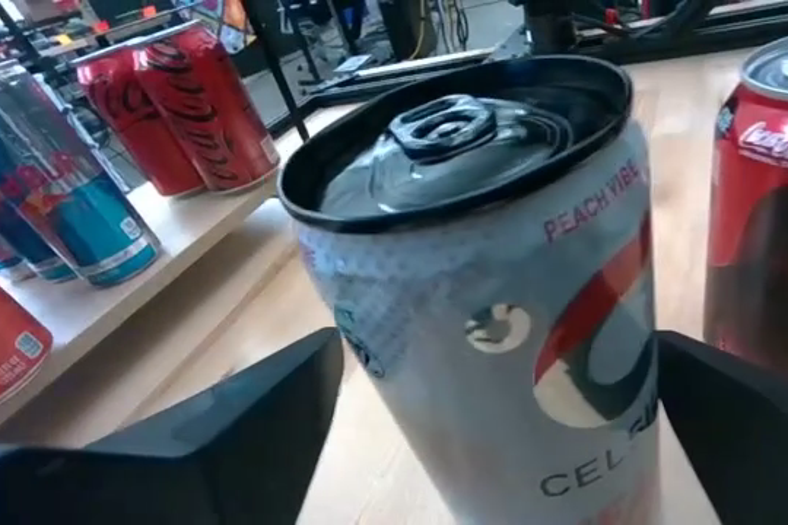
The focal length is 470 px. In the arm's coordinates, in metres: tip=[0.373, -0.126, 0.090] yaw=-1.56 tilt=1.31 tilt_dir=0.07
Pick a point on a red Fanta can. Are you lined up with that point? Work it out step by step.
Red Fanta can: at (18, 337)
Spot straight below the gripper: (498, 349)
Error right in the picture ≈ -0.253 m
Error up in the picture ≈ 0.099 m
Picture right, in the arm's axes = (cos(yaw), sin(yaw)) = (cos(-1.56), sin(-1.56)) = (0.011, -1.000)
Picture up, in the arm's axes = (-sin(yaw), cos(yaw)) = (1.000, 0.011)
Move = error right * picture right + error up * picture up = -0.253 * (0.011, -1.000) + 0.099 * (1.000, 0.011) = (0.096, 0.254) m
Goal = tip + move = (0.373, -0.126) + (0.096, 0.254) = (0.469, 0.128) m
Distance to move = sqrt(0.096^2 + 0.254^2) = 0.272 m
Lined up (within 0.02 m)? 0.272 >= 0.02, so no
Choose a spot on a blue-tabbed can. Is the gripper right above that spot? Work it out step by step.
Blue-tabbed can: at (57, 187)
Spot straight below the gripper: (498, 349)
Error right in the picture ≈ -0.249 m
Error up in the picture ≈ 0.173 m
Picture right, in the arm's axes = (cos(yaw), sin(yaw)) = (cos(-1.56), sin(-1.56)) = (0.011, -1.000)
Picture up, in the arm's axes = (-sin(yaw), cos(yaw)) = (1.000, 0.011)
Move = error right * picture right + error up * picture up = -0.249 * (0.011, -1.000) + 0.173 * (1.000, 0.011) = (0.170, 0.251) m
Goal = tip + move = (0.373, -0.126) + (0.170, 0.251) = (0.543, 0.125) m
Distance to move = sqrt(0.170^2 + 0.251^2) = 0.303 m
Lined up (within 0.02 m)? 0.303 >= 0.02, so no
